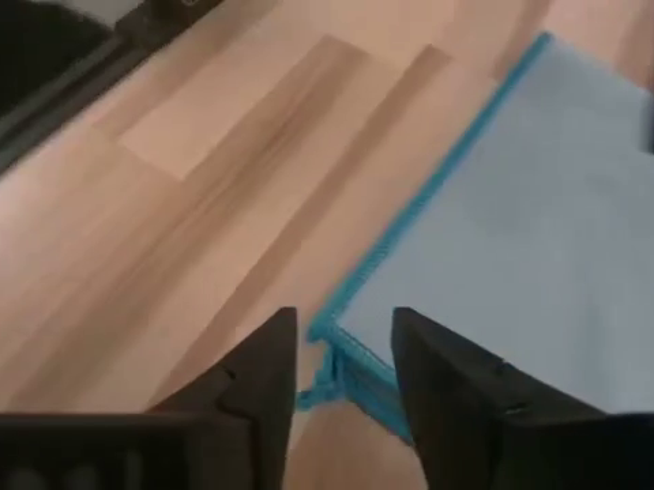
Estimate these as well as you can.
Input: What depth would a depth sensor at the camera report for the spot at pixel (22,42)? Use inches.
Output: 7.3
Input: Estimate the distance from the camera to the spot at pixel (6,105). Use inches.
Output: 6.7
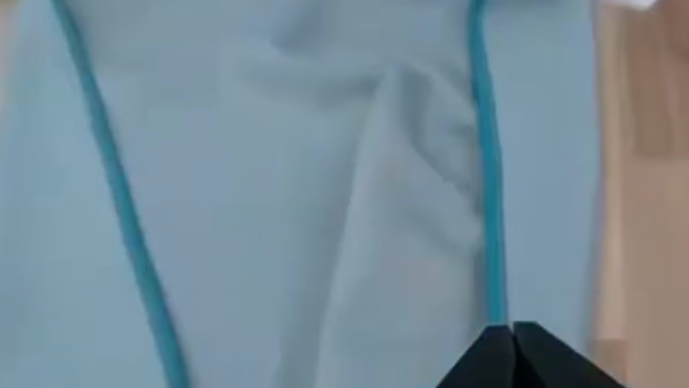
Input: What depth would a depth sensor at the camera report for the spot at pixel (111,186)? Use inches.
Output: 11.5
Input: Estimate the distance from the camera to the spot at pixel (191,18). Use inches.
Output: 14.3
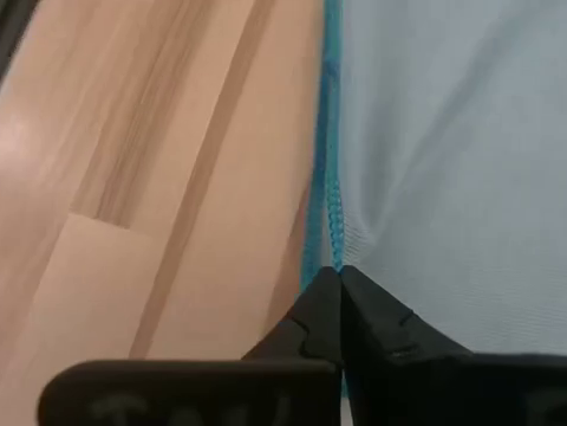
Input: What depth would a depth sensor at the camera report for the spot at pixel (217,259)? Use inches.
Output: 5.5
Input: Estimate the distance from the camera to the spot at pixel (542,78). Use inches.
Output: 5.5
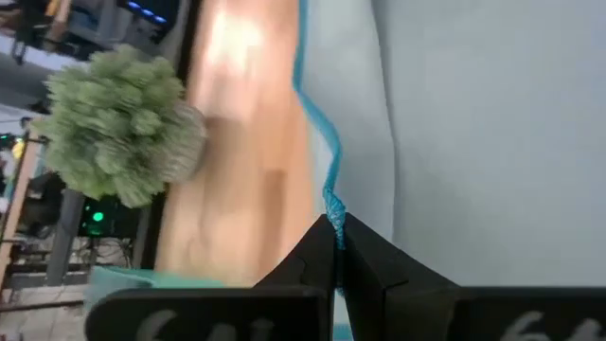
Input: What depth would a depth sensor at the camera report for the spot at pixel (571,26)? Use inches.
Output: 5.4
Input: Estimate the distance from the camera to the spot at pixel (61,227). Use inches.
Output: 86.1
